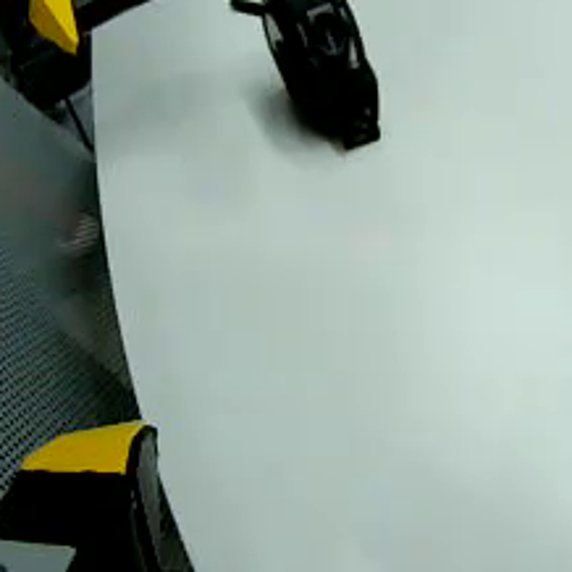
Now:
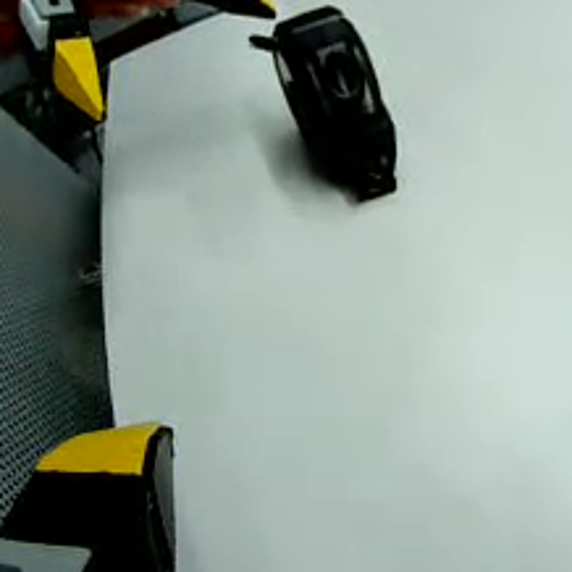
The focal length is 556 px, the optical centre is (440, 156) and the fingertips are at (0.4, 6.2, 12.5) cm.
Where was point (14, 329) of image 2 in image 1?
[23, 291]
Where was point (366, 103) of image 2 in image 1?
[351, 59]
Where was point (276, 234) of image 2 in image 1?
[266, 187]
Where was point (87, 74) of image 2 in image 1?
[63, 12]
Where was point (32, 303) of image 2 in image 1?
[38, 265]
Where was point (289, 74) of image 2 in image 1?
[279, 33]
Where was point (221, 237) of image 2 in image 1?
[212, 192]
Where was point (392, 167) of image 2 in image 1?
[376, 118]
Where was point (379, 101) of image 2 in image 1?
[363, 57]
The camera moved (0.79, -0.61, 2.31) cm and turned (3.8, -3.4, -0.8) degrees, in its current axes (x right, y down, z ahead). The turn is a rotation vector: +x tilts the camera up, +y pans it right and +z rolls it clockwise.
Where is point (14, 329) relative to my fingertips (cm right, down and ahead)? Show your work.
Same point in image 1: (23, 291)
Lens distortion: too large to triangulate
Depth by eye: about 20.6 cm
Right of the camera: about -21.1 cm
Down from the camera: about 8.6 cm
From the fingertips = (right, down, depth) - fingertips = (-21.1, 8.6, 20.6) - (0.4, 6.2, 12.5) = (-21.5, 2.4, 8.1) cm
Between the fingers? no
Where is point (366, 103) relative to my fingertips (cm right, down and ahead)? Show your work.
Same point in image 1: (351, 59)
Lens distortion: small
Corrected for the turn = (351, 59) rotated by (-3.8, 3.4, 0.8) degrees = (386, 96)
Shift in x = 386 - 366 = 20 px
Pixels from centre = 386 - 440 = -54 px
Depth = (focal length * move right - pixels from centre * move ahead) / shift = (556 * 0.79 - (-54) * 2.31) / 20 = (439.24 - (-124.74)) / 20 = 563.98 / 20 = 28.2 cm
Right of the camera = (x - centre x) * depth / focal length = (366 - 440) * 28.2 / 556 = -3.8 cm
Down from the camera = (y - centre y) * depth / focal length = (103 - 156) * 28.2 / 556 = -2.7 cm
From the fingertips = (right, down, depth) - fingertips = (-3.8, -2.7, 28.2) - (0.4, 6.2, 12.5) = (-4.2, -8.9, 15.7) cm
Between the fingers? no
